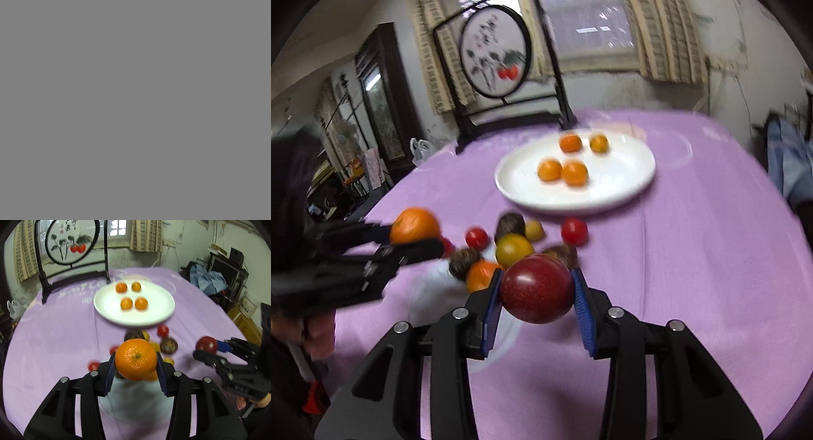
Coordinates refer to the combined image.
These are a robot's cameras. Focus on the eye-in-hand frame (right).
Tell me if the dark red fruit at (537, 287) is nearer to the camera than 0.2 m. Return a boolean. true
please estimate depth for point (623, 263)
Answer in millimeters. Point (623, 263) lies at roughly 192 mm from the camera.
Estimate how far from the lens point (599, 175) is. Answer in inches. Along the camera's viewing axis, point (599, 175) is 12.3 in out.
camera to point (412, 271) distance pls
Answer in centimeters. Point (412, 271) appears at a camera distance of 24.8 cm.
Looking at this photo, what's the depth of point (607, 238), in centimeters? Point (607, 238) lies at roughly 22.2 cm from the camera.
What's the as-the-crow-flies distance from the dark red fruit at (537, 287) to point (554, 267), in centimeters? In the real scene, the dark red fruit at (537, 287) and point (554, 267) are separated by 1.4 cm, point to point.
